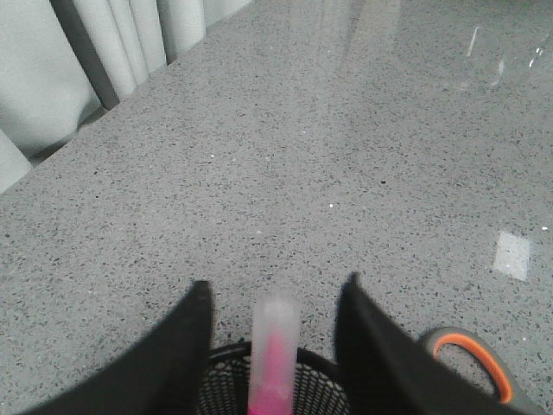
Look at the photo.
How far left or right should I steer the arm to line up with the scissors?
Right 0.127 m

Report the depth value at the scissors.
About 0.228 m

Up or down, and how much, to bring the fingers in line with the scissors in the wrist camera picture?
Down 0.111 m

